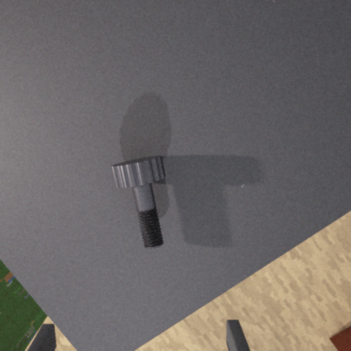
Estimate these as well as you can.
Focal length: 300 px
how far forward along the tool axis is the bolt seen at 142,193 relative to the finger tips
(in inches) 6.6 inches ahead.
